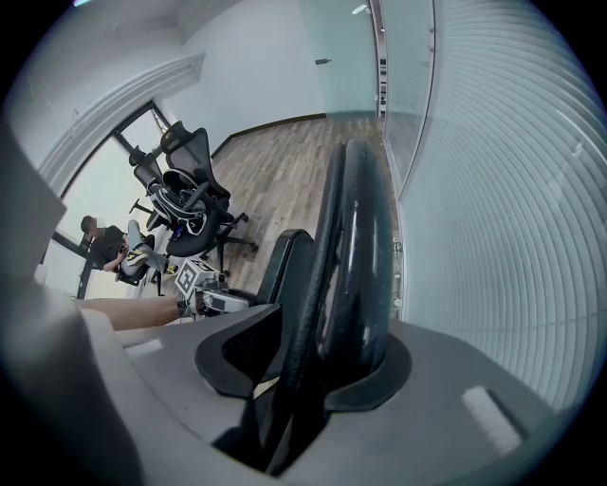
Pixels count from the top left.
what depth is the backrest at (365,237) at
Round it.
about 0.06 m
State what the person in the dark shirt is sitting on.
The person is sitting on a chair.
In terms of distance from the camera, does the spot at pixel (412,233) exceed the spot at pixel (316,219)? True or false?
false
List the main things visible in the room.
office chairs, a seated person, a glass partition, window blinds, a wooden floor
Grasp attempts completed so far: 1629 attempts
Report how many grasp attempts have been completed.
1629 attempts
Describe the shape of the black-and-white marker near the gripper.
square
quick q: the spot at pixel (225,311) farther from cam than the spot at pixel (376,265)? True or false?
true
